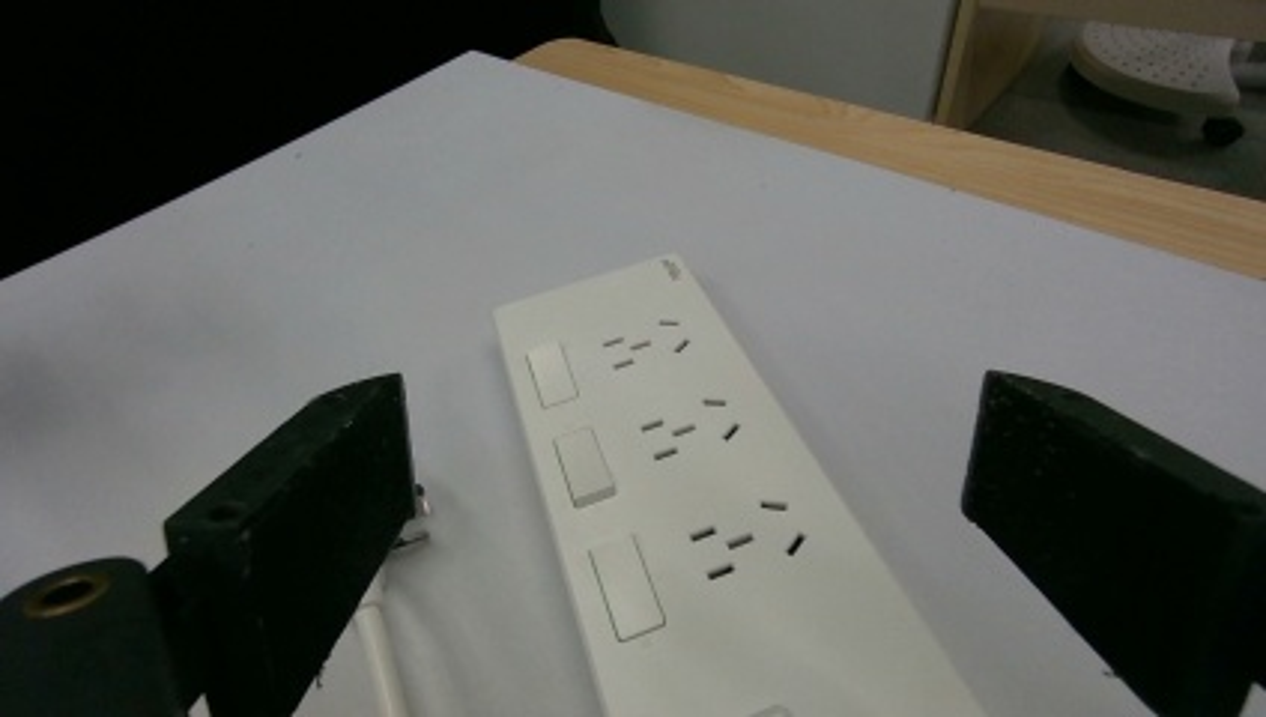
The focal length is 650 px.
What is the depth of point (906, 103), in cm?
135.4
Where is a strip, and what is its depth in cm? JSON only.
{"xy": [673, 494], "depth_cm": 20.2}
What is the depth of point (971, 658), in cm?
18.2
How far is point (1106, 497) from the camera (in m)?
0.075
